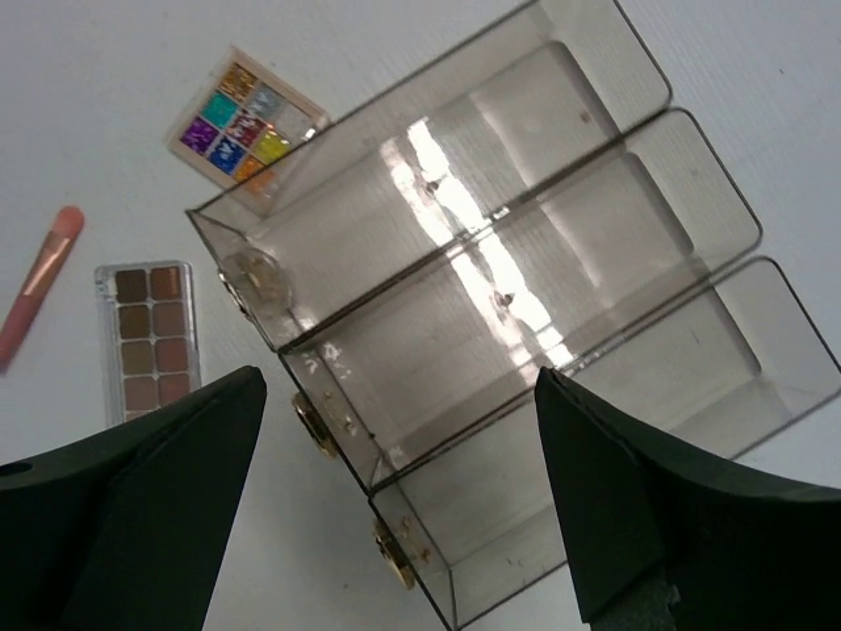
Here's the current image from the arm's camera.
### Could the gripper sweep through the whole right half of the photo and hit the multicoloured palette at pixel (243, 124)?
No

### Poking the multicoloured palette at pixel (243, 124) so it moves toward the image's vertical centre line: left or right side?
Left

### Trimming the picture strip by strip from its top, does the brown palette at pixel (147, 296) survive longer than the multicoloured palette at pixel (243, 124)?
Yes

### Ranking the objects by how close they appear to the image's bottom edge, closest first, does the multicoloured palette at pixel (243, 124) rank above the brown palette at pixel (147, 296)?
No

